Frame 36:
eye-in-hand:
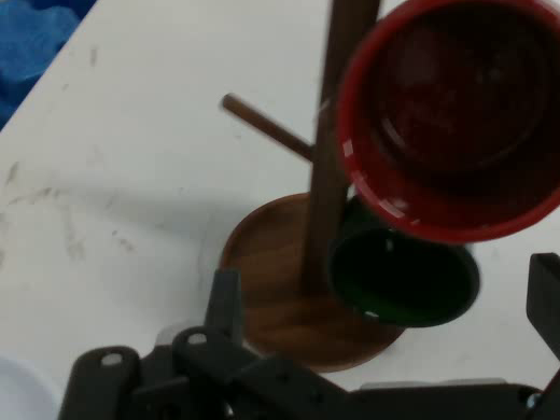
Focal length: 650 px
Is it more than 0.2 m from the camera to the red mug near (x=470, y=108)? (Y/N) Y
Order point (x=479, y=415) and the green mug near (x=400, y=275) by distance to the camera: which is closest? Point (x=479, y=415)
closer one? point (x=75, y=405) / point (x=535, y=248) Point (x=75, y=405)
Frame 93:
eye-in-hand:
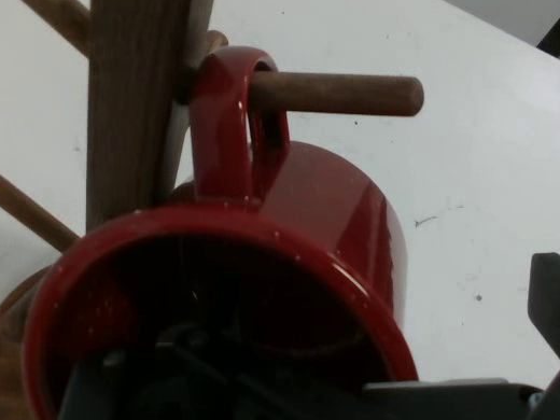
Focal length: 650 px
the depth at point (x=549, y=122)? 0.598 m
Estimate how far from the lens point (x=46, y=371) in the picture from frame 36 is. 0.437 m
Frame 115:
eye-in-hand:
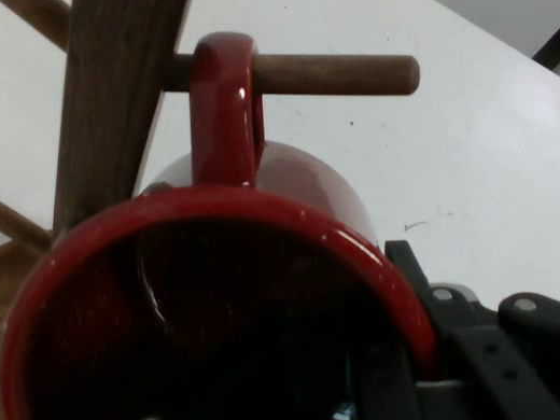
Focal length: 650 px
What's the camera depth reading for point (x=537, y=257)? 0.528 m
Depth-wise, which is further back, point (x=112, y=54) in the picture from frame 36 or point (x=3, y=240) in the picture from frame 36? Point (x=112, y=54) in the picture from frame 36
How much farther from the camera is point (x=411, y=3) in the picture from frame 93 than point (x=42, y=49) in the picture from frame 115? 0.156 m
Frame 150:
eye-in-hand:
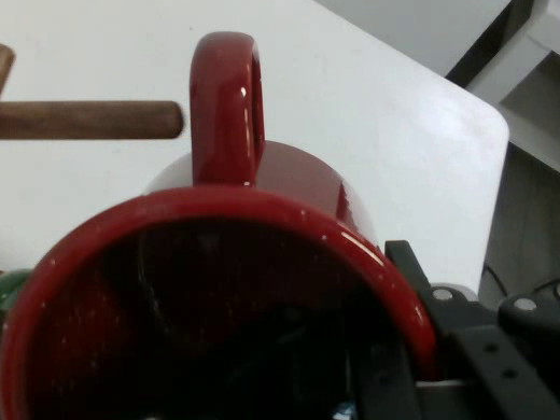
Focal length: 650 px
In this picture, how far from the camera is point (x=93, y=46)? 0.531 m
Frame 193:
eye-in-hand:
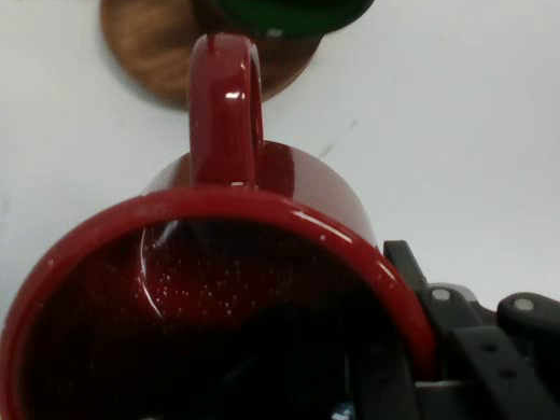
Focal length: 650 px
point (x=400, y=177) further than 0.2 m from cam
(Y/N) Y
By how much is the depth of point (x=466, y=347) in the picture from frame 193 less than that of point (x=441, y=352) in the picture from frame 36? 0.334 m
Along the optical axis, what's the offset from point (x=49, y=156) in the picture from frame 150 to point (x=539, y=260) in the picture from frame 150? 0.911 m
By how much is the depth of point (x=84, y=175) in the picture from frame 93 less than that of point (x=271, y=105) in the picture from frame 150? 0.114 m
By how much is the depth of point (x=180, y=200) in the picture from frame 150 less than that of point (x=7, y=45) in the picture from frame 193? 0.304 m
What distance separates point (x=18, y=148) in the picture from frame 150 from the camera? 0.464 m
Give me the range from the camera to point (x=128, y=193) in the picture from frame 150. 0.476 m
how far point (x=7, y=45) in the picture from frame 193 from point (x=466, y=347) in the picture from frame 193 0.402 m
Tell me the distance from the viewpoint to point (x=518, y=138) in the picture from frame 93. 0.576 m
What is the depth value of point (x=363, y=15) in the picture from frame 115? 0.601 m
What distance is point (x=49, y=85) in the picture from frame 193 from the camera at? 0.424 m
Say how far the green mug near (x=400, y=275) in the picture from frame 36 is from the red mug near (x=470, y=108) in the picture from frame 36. 0.135 m
